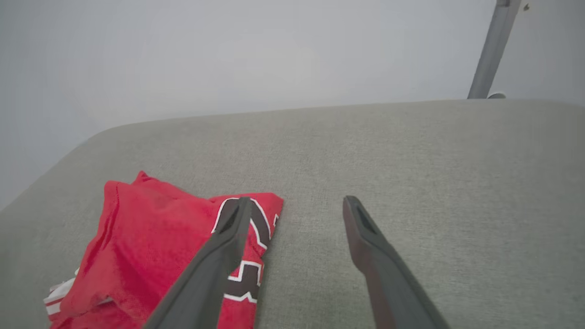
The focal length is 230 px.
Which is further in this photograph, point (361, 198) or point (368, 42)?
point (368, 42)

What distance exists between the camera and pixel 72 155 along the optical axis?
0.552m

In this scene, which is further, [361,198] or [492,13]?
[492,13]

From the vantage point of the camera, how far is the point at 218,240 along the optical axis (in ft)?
0.257

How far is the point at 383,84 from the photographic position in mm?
547

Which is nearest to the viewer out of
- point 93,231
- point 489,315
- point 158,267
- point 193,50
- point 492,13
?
point 489,315

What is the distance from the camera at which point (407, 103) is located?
0.384m

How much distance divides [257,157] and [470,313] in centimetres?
28.4

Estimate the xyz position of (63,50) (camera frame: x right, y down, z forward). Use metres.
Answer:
(-0.706, -0.348, 0.666)

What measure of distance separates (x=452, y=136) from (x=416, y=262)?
0.627 feet

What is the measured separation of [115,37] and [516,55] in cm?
102.8

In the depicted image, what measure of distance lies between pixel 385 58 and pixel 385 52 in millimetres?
13

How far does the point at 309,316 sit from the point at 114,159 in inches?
18.93

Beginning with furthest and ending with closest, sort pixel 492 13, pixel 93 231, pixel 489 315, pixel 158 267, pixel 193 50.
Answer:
pixel 193 50
pixel 492 13
pixel 93 231
pixel 158 267
pixel 489 315

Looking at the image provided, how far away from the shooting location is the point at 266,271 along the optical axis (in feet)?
0.719

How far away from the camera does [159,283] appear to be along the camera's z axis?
20.6cm

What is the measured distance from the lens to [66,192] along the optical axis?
404mm

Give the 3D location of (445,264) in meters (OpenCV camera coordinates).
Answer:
(0.131, 0.087, 0.189)

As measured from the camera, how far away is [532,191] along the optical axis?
217 mm

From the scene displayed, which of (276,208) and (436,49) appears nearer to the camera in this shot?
(276,208)

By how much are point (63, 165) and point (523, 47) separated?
3.669ft

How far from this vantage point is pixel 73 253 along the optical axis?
11.59 inches

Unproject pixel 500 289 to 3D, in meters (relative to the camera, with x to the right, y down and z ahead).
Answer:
(0.163, 0.099, 0.168)
